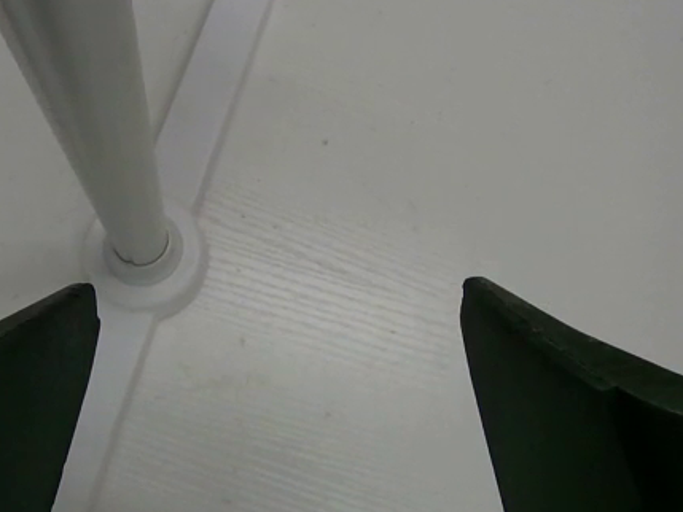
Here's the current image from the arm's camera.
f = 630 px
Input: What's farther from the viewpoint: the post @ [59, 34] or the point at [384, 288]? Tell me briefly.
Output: Looks like the point at [384, 288].
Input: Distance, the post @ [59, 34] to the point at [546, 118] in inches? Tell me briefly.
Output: The distance is about 14.0 inches.
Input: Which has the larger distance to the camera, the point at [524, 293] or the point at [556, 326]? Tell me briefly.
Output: The more distant is the point at [524, 293].
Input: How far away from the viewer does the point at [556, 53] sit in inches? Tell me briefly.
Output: The depth is 16.1 inches.
